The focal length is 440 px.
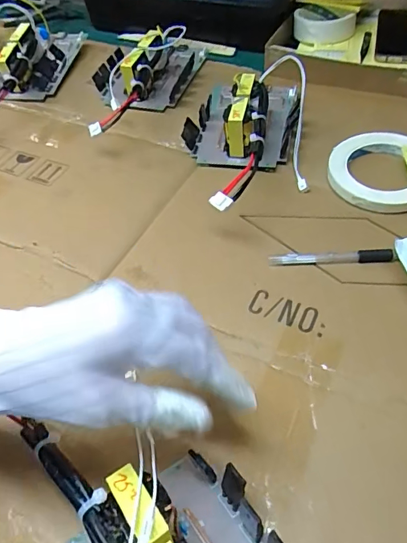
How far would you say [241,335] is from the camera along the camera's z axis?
36.7cm

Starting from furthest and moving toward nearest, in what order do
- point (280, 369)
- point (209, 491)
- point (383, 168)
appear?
point (383, 168) > point (280, 369) > point (209, 491)

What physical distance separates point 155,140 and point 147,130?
24mm

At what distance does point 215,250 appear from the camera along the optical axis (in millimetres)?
429

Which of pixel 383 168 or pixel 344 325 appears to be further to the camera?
pixel 383 168

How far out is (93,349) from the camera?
8.46 inches

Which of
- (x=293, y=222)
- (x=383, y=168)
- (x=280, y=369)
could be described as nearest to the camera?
(x=280, y=369)

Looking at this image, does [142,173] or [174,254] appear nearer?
[174,254]

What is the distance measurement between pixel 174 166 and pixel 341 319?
26.2cm

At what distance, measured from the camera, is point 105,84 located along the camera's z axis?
0.624m

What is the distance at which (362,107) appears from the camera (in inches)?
22.31

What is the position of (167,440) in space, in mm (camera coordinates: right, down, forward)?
(-25, 118, 313)

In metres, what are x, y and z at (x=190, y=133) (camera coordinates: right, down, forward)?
(-0.016, -0.161, 0.519)

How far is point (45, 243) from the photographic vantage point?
1.475 feet

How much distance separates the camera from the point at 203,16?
679 millimetres

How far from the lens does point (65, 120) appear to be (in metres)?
0.596

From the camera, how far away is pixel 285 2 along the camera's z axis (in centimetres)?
65.3

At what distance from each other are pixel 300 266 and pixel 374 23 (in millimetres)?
506

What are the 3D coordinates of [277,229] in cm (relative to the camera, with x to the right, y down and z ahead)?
(7.5, -4.2, 44.5)

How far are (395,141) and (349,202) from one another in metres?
0.106

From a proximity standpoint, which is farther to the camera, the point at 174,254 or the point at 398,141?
the point at 398,141

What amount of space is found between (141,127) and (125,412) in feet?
1.413

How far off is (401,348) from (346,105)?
0.356m
